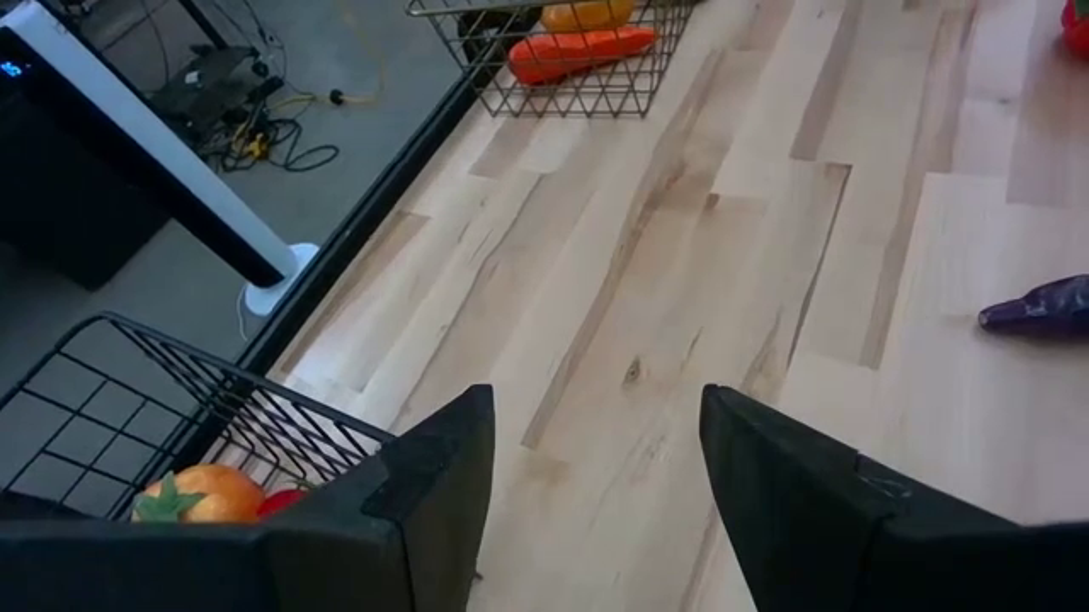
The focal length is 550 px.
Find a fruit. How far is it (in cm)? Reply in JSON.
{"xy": [201, 495], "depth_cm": 30.7}
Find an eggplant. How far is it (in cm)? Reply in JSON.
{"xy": [1049, 313], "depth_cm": 26.9}
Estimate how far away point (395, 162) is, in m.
0.515
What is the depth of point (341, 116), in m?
2.418
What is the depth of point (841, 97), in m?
0.417
